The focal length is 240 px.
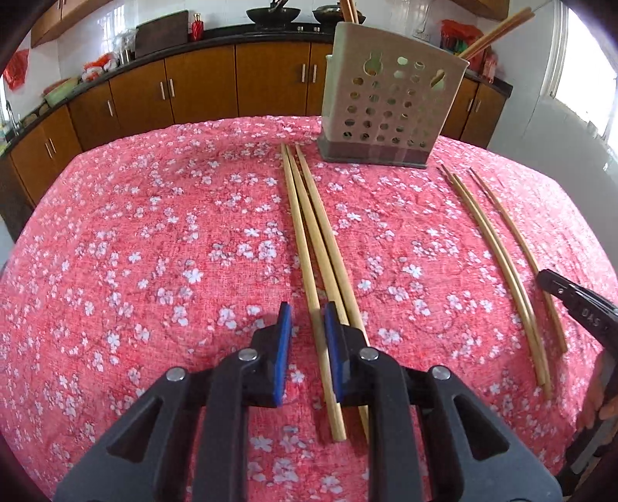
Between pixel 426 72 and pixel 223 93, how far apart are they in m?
1.20

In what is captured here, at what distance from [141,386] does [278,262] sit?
0.377 feet

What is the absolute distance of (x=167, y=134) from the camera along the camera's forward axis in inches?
10.30

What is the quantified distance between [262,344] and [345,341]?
0.03 meters

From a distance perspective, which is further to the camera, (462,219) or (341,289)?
(462,219)

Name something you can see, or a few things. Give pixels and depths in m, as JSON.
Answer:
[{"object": "perforated beige utensil holder", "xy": [390, 112], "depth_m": 0.187}, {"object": "red flowered cloth", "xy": [155, 232], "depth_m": 0.156}]

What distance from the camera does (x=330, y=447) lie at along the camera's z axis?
85 millimetres

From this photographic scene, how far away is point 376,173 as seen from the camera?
22.3 cm

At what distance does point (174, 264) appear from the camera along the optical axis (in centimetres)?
14.0

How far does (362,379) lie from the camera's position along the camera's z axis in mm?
70

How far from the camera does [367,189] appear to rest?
204mm

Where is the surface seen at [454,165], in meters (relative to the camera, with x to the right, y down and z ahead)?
(0.199, -0.118, 0.264)

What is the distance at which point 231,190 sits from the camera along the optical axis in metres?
0.19

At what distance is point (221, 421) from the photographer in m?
0.05

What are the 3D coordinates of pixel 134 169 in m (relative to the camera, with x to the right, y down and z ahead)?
(-0.201, -0.095, 0.209)

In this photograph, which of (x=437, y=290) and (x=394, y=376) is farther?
(x=437, y=290)

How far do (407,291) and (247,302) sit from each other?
100 millimetres

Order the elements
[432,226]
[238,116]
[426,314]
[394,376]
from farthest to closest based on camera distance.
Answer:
[238,116] → [432,226] → [426,314] → [394,376]
